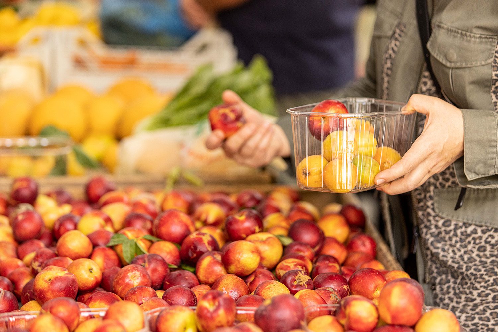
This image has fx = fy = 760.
**Question:** From the image, estimate how long the blurred yellow fruit near (59, 116) really is.
Options: 23 centimetres | 82 centimetres | 43 centimetres | 12 centimetres
**Answer:** 12 centimetres

**Question:** How broad is the red nectarine in punnet near (401, 302)?
Options: 8 centimetres | 5 centimetres
**Answer:** 5 centimetres

**Question:** Figure out whether the green leafy vegetable near (212, 93) or the red nectarine in punnet near (401, 302) is nearer the camera.
Options: the red nectarine in punnet | the green leafy vegetable
**Answer:** the red nectarine in punnet

**Question:** Width across the clear plastic punnet near (348, 142), please.
Options: 8 centimetres | 16 centimetres
**Answer:** 16 centimetres

